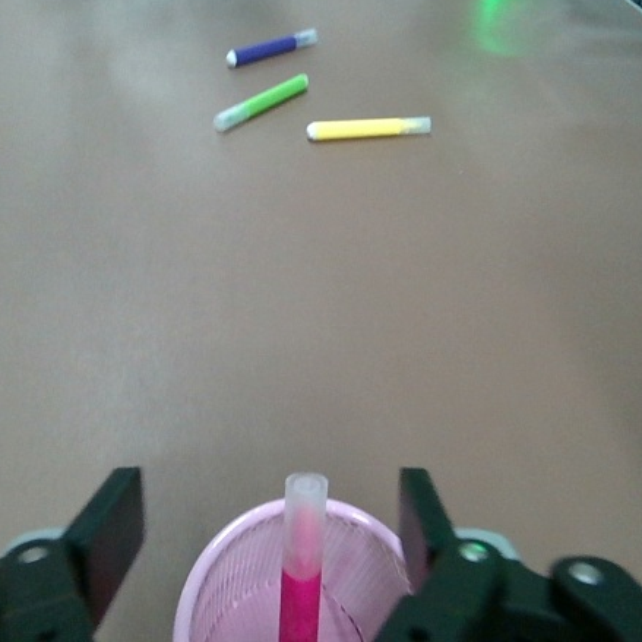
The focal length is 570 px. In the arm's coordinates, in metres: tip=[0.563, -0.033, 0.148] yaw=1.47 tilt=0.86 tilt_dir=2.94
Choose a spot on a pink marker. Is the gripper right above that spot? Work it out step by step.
Pink marker: pixel (306, 489)
Going straight down, the gripper lands at: (259, 626)
Error right in the picture ≈ 0.014 m
Error up in the picture ≈ 0.023 m
Picture right, in the arm's axes = (cos(yaw), sin(yaw)) = (cos(1.47), sin(1.47)) = (0.101, 0.995)
Picture up, in the arm's axes = (-sin(yaw), cos(yaw)) = (-0.995, 0.101)
Move = error right · picture right + error up · picture up = 0.014 · (0.101, 0.995) + 0.023 · (-0.995, 0.101) = (-0.021, 0.016) m
Goal = tip + move = (0.563, -0.033) + (-0.021, 0.016) = (0.542, -0.017) m
Length of the move = √((-0.021)² + 0.016²) = 0.026 m
Lined up (within 0.02 m)? 0.026 ≥ 0.02, so no
